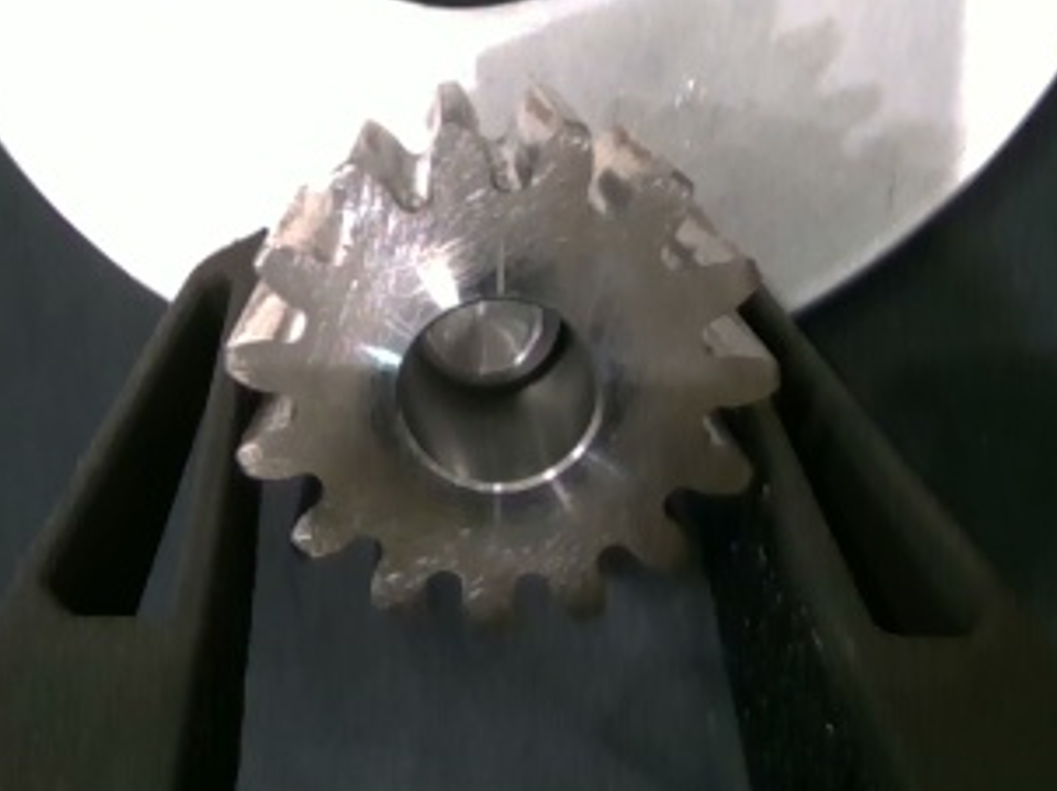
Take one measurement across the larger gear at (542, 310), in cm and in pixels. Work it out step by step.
Physical span ≈ 3.8 cm
Opposite edges: (374, 536), (657, 158)
Apparent span = √((657 - 374)² + (536 - 158)²) = 472 px
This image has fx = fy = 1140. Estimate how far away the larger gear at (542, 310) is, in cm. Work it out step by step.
Depth = focal length × physical span / apparent span = 1140 × 3.8 / 472 = 9.2 cm
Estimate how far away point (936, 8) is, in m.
0.119
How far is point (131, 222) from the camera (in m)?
0.136
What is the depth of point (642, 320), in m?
0.090
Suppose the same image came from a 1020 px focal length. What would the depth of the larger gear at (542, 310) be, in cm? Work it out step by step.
Depth = focal length × physical span / apparent span = 1020 × 3.8 / 472 = 8.2 cm
